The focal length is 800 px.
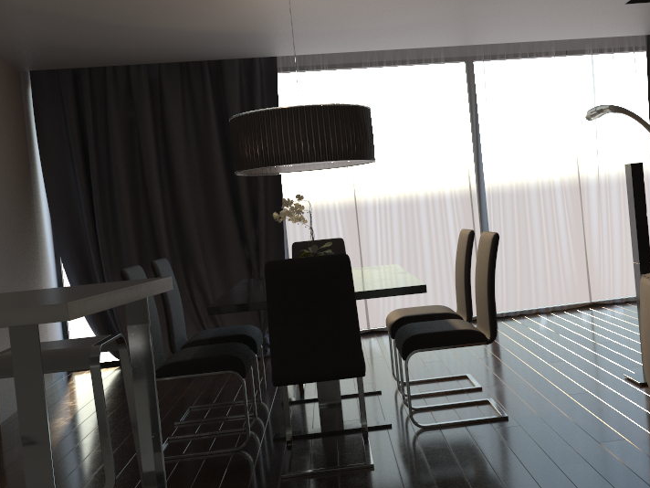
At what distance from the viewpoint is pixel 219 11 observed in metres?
5.22

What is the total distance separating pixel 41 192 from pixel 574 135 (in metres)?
4.82

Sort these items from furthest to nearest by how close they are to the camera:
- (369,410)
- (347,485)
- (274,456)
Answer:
(369,410)
(274,456)
(347,485)

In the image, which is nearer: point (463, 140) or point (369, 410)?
point (369, 410)

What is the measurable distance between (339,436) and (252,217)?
10.8 feet

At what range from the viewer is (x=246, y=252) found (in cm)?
725

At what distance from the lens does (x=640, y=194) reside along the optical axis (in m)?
4.48

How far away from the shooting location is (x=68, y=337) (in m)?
7.21

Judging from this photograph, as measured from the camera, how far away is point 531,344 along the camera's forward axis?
603cm

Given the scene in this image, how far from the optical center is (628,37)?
7.57 m

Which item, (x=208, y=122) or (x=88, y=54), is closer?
(x=88, y=54)

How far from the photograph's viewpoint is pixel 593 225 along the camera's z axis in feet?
24.9

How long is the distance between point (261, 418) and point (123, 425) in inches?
33.9

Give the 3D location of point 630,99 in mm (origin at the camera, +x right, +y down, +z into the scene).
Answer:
(2986, -1416, 7584)

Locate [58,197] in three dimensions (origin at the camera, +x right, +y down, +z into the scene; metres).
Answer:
(-2.22, -0.39, 7.00)

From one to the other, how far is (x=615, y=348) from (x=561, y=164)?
99.5 inches

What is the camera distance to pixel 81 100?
7.01 metres

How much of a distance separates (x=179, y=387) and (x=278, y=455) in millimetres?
2125

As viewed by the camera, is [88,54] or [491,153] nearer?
[88,54]

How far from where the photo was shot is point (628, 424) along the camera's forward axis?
376cm

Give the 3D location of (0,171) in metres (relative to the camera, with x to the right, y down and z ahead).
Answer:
(-2.27, -0.51, 5.91)

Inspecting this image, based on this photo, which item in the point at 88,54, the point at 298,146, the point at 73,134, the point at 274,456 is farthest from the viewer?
the point at 73,134

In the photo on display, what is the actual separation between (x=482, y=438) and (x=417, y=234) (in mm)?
3749
